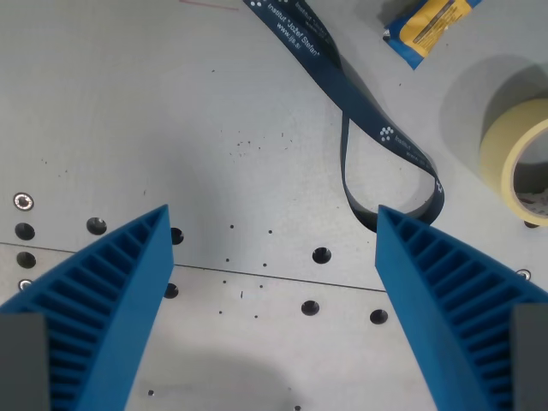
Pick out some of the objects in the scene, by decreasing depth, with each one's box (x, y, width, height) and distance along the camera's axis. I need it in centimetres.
- yellow masking tape roll: [480, 99, 68, 127]; 41.4 cm
- dark blue lanyard: [243, 0, 201, 232]; 39.9 cm
- blue yellow snack wrapper: [384, 0, 98, 69]; 38.2 cm

